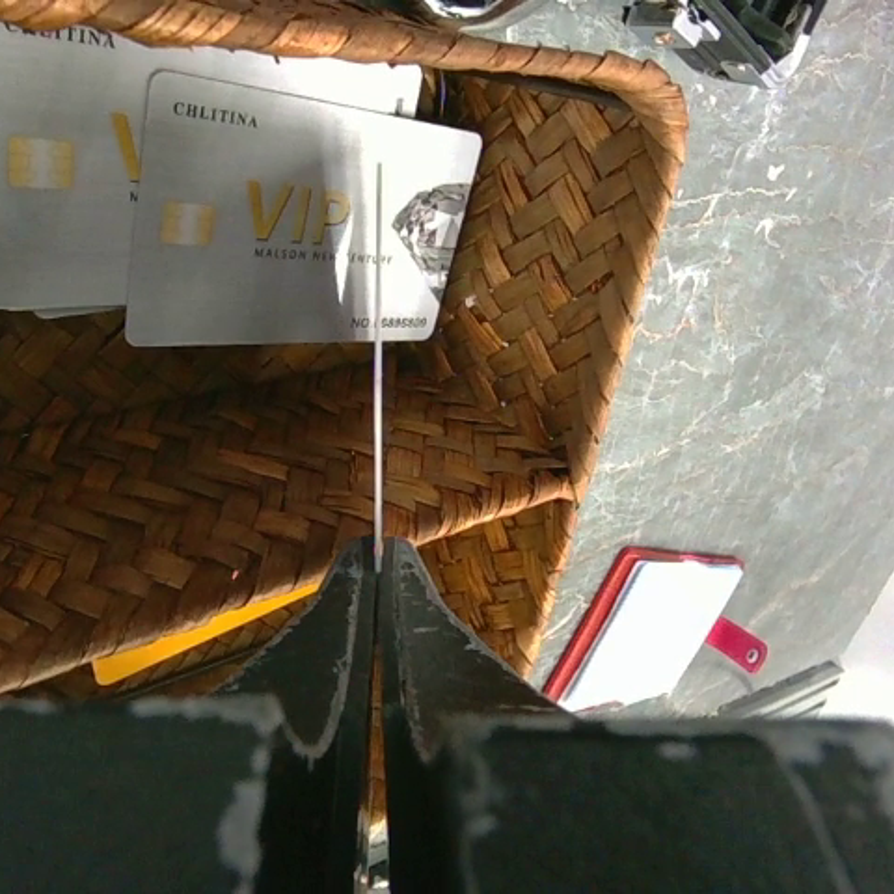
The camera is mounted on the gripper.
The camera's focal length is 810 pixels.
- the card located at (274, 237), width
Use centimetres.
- About 5.3 cm across.
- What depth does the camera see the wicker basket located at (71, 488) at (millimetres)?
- It's roughly 165 mm from the lens.
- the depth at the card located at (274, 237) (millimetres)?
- Its depth is about 175 mm.
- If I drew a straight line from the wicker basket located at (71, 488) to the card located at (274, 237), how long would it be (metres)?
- It comes to 0.068 m.
